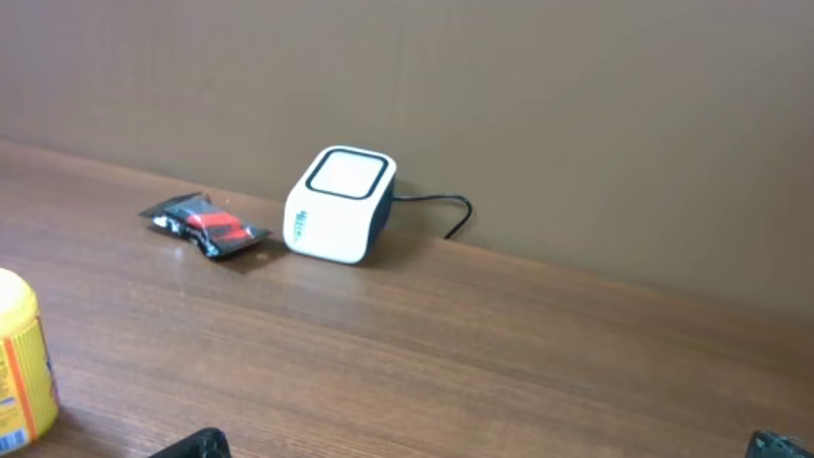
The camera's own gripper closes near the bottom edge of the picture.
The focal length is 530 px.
Aligning the TCP with the round can requires a shift to the left.
The distance between the camera and the round can comes out to 27.8 cm.
